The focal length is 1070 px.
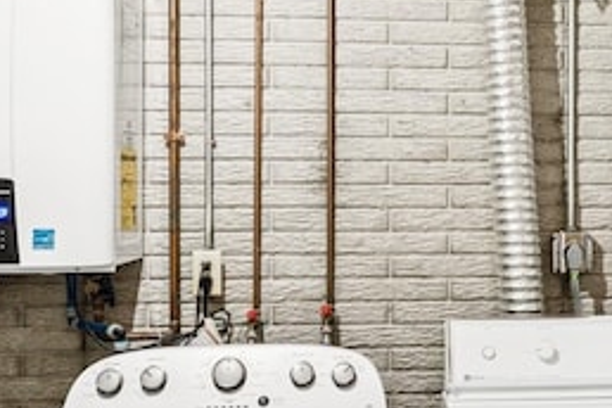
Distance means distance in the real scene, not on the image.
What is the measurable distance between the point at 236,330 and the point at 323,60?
77cm

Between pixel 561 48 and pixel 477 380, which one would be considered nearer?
pixel 477 380

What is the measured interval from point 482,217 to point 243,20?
827mm

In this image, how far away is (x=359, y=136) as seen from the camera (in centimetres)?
298

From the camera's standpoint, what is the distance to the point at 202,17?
300 cm

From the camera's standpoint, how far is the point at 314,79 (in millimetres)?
2986

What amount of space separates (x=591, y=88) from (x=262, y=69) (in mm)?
906

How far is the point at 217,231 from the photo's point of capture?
2.97 metres

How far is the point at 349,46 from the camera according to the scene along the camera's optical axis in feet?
9.80

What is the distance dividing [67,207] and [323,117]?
0.74 metres

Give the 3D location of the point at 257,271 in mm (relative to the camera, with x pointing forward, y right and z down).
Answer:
(2945, -127, 183)

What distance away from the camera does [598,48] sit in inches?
117

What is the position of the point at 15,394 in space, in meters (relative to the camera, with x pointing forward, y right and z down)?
(2.96, -0.76, 0.51)

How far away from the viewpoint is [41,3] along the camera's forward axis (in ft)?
8.67

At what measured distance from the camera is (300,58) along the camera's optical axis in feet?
9.81

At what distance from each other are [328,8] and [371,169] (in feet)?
1.45

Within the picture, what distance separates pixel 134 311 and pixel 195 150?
461 mm

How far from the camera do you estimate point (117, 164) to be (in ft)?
8.74

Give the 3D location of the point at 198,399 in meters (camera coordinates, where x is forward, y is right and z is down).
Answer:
(2.54, -0.25, 0.46)

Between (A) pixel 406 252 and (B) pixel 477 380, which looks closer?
(B) pixel 477 380
